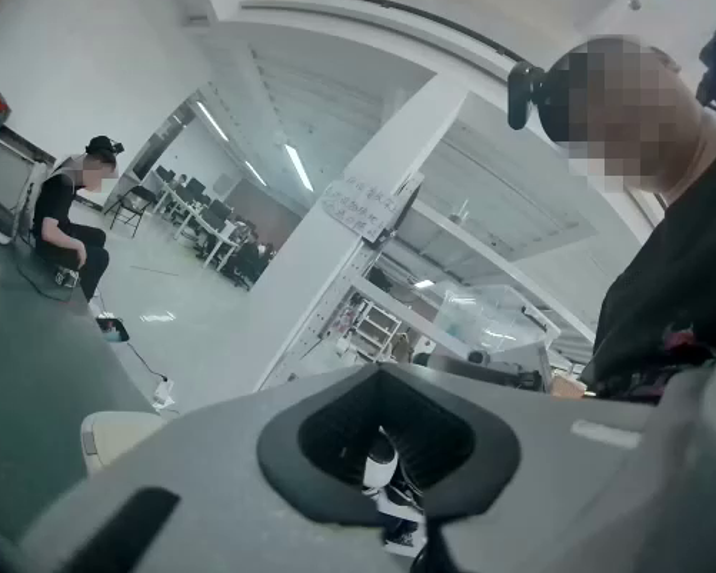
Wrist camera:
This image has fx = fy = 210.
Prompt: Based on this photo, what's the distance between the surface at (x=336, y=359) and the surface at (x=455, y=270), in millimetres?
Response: 923

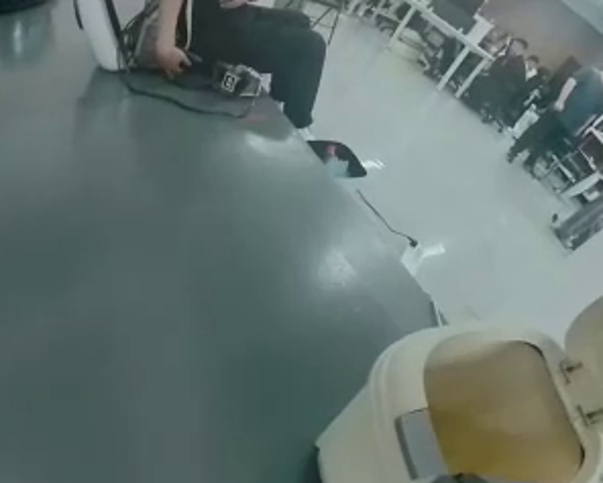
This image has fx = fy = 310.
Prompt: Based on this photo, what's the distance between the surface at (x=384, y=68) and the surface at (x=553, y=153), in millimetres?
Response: 2286

